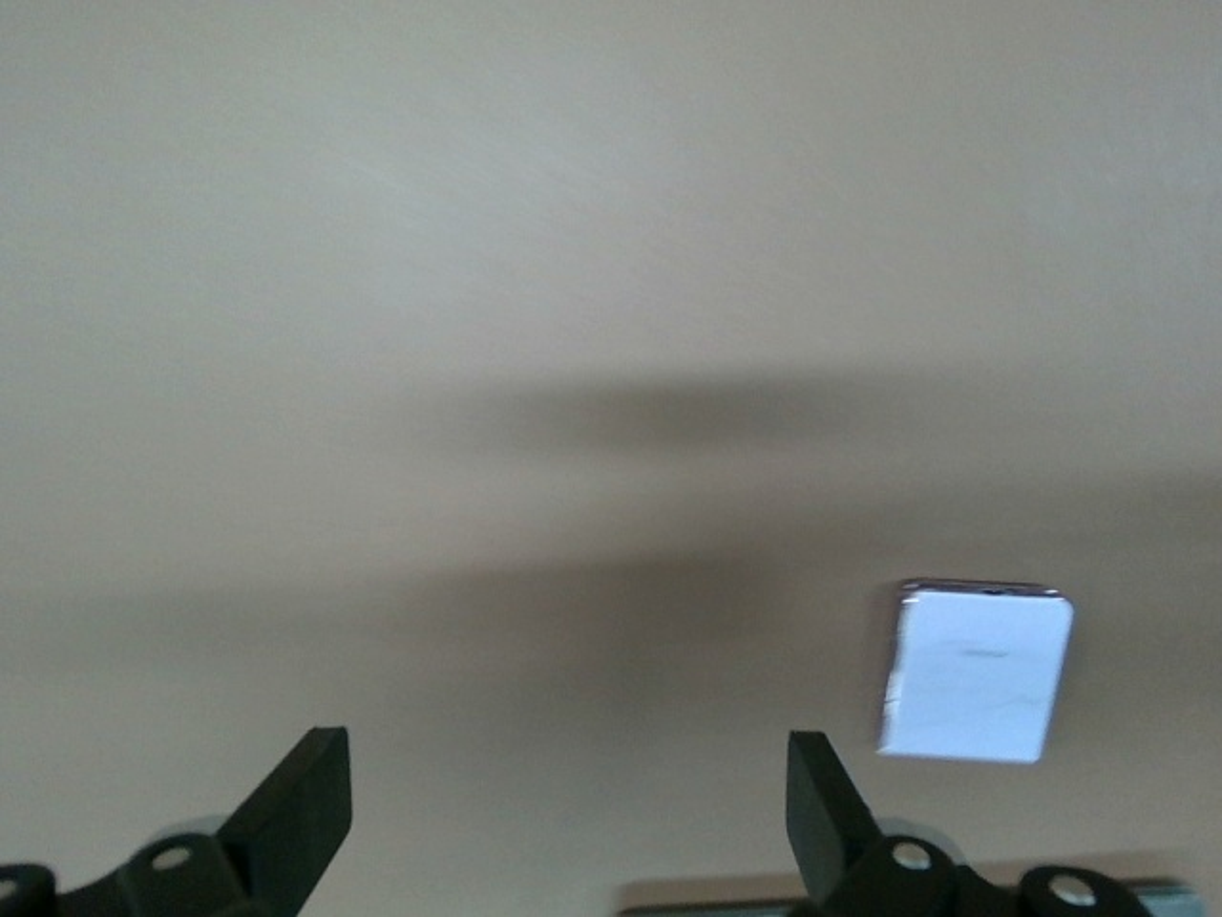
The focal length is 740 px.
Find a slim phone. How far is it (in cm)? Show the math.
Position in the image: (982, 648)
Edges: (894, 661), (1058, 679)
Size in pixels = √((1058 - 894)² + (679 - 661)²) = 165 px
Real size ≈ 7.9 cm
Depth = focal length · real size / size in pixels = 740 · 7.9 / 165 = 35.4 cm
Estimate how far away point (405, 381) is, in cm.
31.4
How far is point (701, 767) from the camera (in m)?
0.361
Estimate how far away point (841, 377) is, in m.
0.316
